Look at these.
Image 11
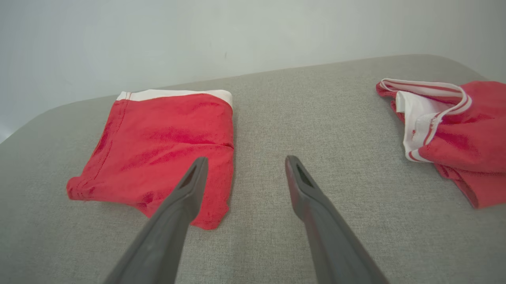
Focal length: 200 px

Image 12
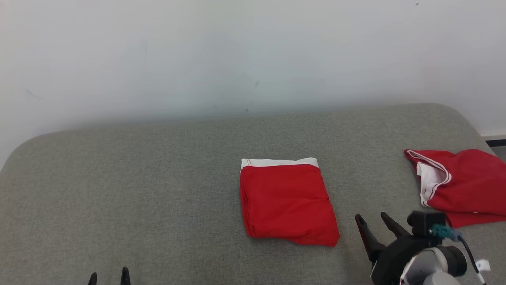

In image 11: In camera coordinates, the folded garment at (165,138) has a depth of 23.1 centimetres.
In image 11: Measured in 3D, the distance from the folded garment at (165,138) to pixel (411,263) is 26.6 centimetres.
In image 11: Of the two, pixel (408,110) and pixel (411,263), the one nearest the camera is pixel (411,263).
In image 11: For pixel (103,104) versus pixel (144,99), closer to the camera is pixel (144,99).
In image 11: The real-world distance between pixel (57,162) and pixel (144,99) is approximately 18.7 centimetres.
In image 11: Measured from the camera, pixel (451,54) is 49.5 centimetres away.
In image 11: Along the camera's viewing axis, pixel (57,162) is 29.6 centimetres out.
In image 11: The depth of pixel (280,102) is 30.1 centimetres.
